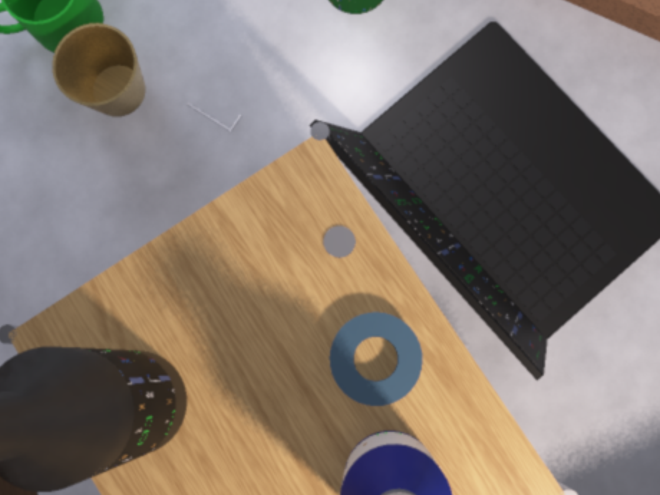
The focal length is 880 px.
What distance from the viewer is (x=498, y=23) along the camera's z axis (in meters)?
0.982

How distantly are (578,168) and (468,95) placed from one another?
5.67 inches

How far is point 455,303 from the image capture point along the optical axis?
0.955 metres

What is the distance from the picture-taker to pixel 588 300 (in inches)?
36.91

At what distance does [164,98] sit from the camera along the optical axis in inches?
39.29

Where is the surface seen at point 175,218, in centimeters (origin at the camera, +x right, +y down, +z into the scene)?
(-17.1, -3.2, 98.0)

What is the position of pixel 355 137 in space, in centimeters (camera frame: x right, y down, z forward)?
(2.6, -11.4, 90.7)

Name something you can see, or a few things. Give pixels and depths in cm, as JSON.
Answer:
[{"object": "laptop", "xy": [507, 190], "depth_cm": 95.5}, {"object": "coin", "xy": [339, 241], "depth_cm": 66.2}]

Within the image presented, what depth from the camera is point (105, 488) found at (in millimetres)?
648

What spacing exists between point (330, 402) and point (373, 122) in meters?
0.412

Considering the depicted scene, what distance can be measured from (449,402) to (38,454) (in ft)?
1.040

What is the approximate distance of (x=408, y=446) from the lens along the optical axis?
53.0 cm

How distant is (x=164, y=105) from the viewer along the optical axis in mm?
997

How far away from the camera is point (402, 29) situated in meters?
0.997

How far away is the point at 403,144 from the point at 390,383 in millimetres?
399
